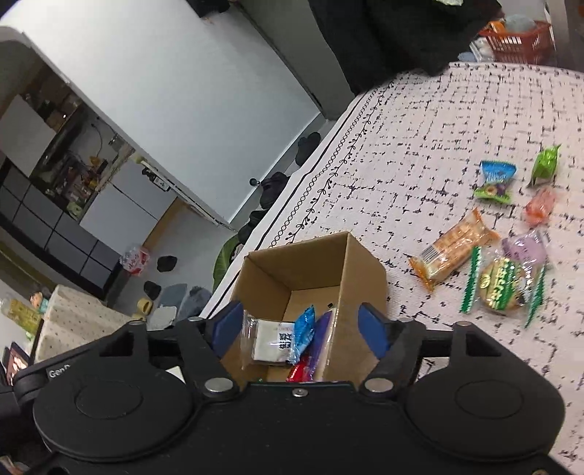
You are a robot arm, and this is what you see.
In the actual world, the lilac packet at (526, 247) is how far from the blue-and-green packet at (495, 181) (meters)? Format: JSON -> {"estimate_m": 0.089}
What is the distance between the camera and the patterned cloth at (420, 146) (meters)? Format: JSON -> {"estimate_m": 0.377}
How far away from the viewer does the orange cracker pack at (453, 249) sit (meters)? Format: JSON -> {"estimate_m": 0.247}
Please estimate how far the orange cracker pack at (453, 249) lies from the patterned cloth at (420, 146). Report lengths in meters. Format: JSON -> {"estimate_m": 0.204}
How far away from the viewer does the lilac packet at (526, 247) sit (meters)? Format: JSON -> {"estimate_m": 0.192}
